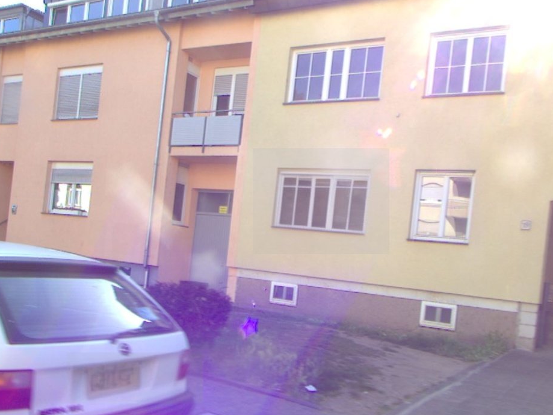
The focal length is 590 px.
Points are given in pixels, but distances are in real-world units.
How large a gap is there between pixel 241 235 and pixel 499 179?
653cm

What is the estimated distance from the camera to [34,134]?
810 inches

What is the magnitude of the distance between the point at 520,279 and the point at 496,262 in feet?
1.90

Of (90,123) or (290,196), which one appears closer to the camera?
(290,196)

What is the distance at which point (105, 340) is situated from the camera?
11.3 feet

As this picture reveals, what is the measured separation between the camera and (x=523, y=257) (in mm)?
12049

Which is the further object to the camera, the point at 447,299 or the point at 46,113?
the point at 46,113

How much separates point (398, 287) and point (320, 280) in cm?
203

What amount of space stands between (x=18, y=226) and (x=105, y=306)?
1886 centimetres

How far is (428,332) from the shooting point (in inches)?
509

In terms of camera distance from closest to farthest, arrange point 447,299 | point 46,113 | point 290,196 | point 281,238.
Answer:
point 447,299
point 281,238
point 290,196
point 46,113

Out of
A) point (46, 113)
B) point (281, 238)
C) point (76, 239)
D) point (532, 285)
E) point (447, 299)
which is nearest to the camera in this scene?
point (532, 285)

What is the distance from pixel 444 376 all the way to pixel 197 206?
1116 cm

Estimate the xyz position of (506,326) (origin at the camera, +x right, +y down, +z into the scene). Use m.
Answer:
(4.76, 2.37, 12.12)

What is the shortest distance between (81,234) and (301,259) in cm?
800

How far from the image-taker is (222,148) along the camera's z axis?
17.3 metres

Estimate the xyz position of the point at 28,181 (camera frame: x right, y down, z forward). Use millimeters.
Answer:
(-8475, -829, 20499)

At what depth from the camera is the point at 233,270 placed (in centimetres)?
1583

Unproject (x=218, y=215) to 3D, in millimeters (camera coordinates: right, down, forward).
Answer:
(-1751, 259, 17950)

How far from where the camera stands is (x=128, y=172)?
18109mm

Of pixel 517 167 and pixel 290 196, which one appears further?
pixel 290 196

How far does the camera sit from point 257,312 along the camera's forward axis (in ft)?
46.5

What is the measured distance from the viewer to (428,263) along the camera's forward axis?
13.0 metres
